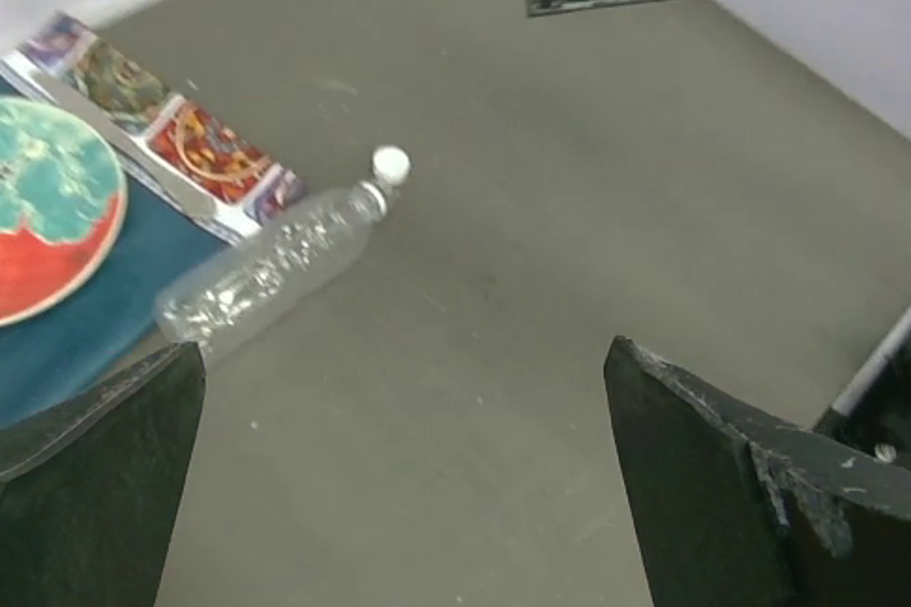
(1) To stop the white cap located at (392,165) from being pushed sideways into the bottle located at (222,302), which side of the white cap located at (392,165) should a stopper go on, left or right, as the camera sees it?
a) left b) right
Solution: a) left
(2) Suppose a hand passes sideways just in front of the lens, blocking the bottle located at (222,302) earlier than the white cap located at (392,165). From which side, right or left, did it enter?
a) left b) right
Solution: a) left
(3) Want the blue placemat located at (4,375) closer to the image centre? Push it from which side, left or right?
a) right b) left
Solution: b) left
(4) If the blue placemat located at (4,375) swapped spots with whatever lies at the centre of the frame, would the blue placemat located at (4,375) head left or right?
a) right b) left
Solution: a) right
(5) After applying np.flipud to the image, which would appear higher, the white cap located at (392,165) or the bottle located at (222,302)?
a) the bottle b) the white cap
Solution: a) the bottle
